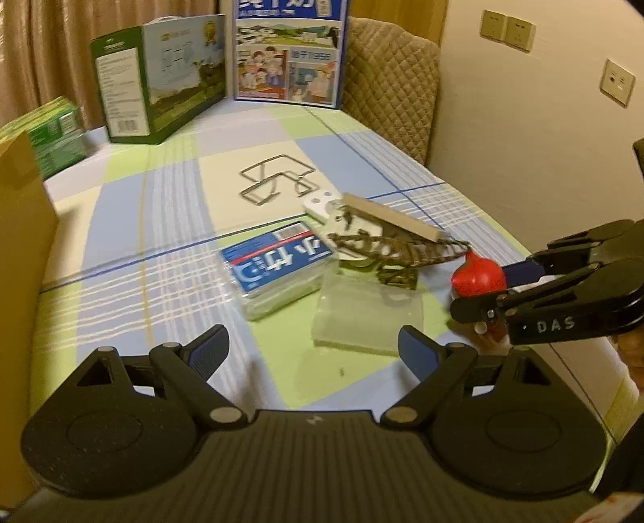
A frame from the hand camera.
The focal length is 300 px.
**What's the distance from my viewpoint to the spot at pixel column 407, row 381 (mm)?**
186 millimetres

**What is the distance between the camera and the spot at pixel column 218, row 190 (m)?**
0.329 metres

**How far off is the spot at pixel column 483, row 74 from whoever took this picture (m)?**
0.644 metres

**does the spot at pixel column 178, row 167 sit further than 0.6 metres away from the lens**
no

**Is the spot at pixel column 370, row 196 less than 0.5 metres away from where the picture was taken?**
yes

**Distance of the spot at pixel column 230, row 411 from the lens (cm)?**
6.1 centimetres

